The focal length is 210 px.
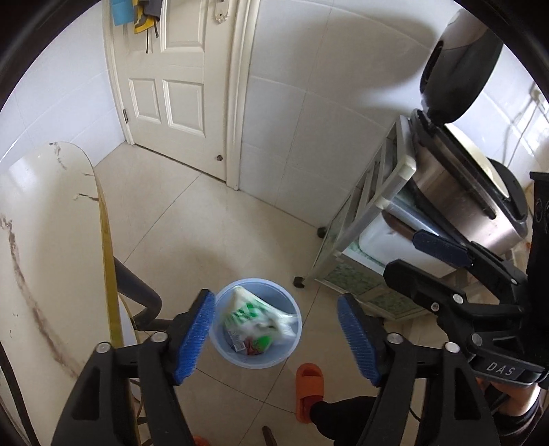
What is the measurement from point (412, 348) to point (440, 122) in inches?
14.09

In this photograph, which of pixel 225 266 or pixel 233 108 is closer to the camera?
pixel 233 108

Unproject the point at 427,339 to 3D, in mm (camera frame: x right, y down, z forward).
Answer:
(622, 410, 675)

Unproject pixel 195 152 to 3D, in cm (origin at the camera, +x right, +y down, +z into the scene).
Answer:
(-42.5, -45.5, 100.6)

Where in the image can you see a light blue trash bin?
(220, 338)

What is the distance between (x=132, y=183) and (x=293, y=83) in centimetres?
100.7

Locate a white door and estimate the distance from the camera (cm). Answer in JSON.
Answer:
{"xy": [175, 79], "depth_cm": 66.2}

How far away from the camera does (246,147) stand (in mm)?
834

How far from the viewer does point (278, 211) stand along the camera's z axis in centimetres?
106.4

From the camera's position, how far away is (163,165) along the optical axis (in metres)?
1.11

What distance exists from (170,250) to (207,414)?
70.1 cm

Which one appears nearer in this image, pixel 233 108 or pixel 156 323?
pixel 156 323

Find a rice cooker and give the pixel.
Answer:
[463, 192]

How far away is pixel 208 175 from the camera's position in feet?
3.65

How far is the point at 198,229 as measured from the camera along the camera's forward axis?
0.95m

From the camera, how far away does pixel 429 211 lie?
13.44 inches

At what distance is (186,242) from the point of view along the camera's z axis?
913 mm

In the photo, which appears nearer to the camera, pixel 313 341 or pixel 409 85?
pixel 409 85

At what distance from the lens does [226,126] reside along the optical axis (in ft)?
2.58

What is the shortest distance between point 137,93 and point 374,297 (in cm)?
149.8
